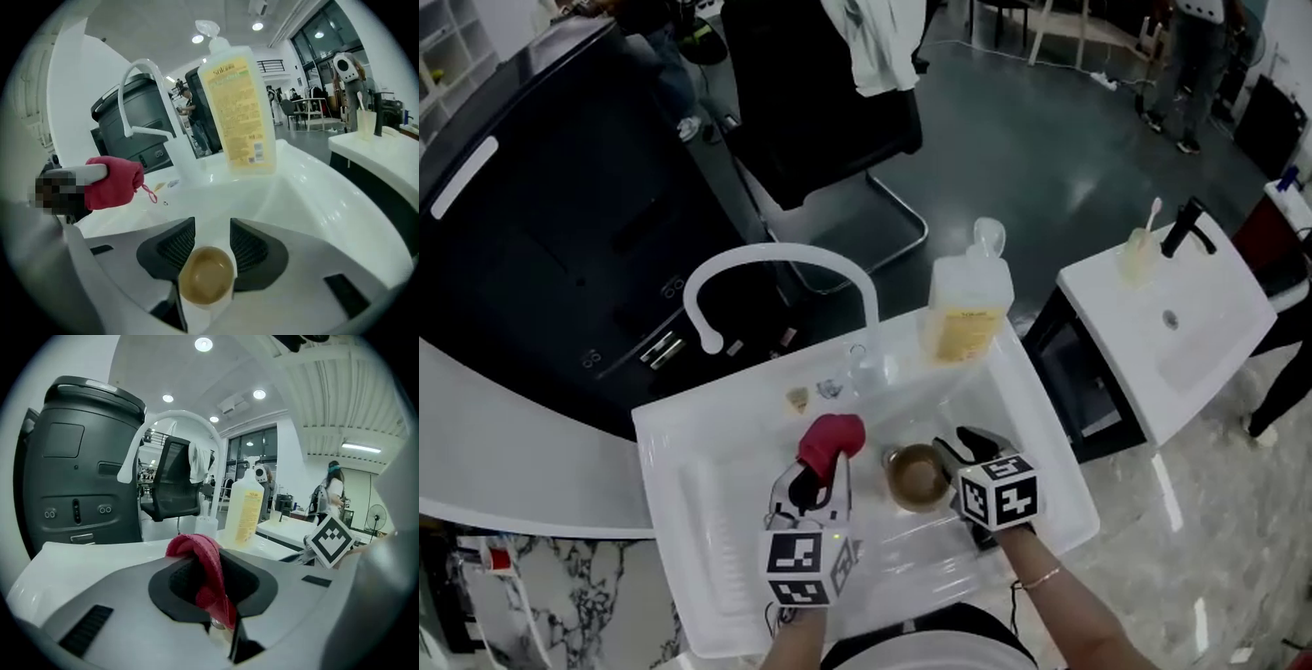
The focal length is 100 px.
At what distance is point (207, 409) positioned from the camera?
14.208ft

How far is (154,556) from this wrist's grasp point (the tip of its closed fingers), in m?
0.197

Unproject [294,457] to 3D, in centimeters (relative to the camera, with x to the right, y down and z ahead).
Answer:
(361.6, -189.5, 322.4)

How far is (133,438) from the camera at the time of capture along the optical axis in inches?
5.79

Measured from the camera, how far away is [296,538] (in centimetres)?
42.6

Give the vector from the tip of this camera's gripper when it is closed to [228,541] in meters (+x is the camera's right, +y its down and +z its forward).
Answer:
(0.055, 0.079, 0.210)

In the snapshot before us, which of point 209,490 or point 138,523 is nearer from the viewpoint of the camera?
point 138,523

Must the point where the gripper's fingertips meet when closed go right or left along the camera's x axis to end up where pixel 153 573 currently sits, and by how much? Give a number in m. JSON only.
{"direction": "left", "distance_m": 0.046}

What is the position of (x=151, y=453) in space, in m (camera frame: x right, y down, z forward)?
(-3.009, -2.532, 4.438)

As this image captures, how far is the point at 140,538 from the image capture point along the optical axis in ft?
1.556

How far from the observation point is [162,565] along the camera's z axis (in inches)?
2.55

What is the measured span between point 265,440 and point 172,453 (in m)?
5.828

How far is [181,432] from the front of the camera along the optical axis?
16.490 feet

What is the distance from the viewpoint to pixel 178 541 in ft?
0.324

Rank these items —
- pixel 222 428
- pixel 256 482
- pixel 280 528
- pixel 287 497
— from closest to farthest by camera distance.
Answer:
1. pixel 256 482
2. pixel 280 528
3. pixel 287 497
4. pixel 222 428

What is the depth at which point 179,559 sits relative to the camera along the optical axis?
0.077m

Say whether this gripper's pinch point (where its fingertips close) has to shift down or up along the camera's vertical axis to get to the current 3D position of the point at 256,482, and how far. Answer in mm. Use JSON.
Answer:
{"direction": "up", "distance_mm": 113}

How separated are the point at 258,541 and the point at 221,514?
261.1 centimetres

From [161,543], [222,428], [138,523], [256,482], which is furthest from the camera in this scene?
[222,428]

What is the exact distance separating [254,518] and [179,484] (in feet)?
2.168

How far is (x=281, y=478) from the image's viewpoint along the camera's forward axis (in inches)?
148.51

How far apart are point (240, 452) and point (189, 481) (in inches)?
238.39

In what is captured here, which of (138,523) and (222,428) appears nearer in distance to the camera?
(138,523)

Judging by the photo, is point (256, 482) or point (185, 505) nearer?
point (256, 482)

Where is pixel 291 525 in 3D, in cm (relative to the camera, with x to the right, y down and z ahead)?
(65.5, 19.3, 64.8)

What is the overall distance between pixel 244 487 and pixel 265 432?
20.519 feet

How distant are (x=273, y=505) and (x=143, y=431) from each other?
0.826m
